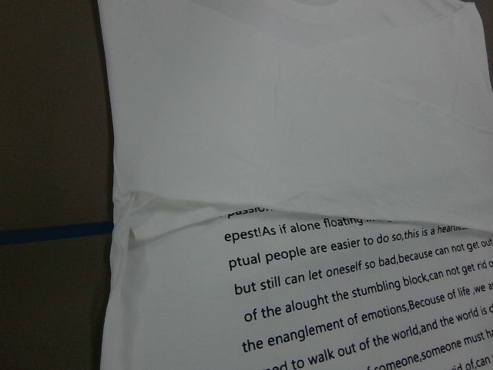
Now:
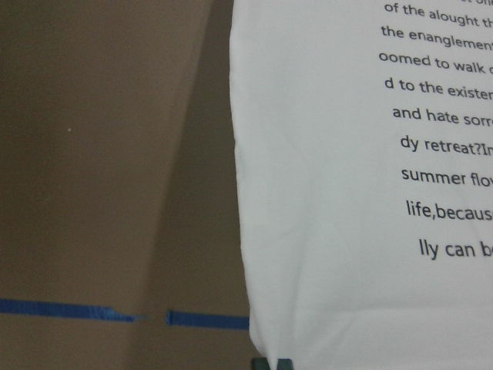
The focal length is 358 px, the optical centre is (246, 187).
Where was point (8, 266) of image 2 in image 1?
out of view
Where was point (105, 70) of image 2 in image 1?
out of view
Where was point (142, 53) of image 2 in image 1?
out of view
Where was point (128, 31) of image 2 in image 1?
out of view
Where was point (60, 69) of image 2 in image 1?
out of view
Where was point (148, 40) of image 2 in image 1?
out of view
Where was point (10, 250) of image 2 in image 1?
out of view
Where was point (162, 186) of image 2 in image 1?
out of view
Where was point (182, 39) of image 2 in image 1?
out of view
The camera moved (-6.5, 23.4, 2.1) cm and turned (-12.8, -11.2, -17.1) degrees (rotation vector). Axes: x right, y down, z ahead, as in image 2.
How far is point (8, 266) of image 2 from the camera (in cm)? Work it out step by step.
Match in image 1: out of view, so can't triangulate
Depth ≈ 25.0 cm
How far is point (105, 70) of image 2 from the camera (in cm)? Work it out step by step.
Match in image 1: out of view, so can't triangulate
Depth ≈ 26.5 cm
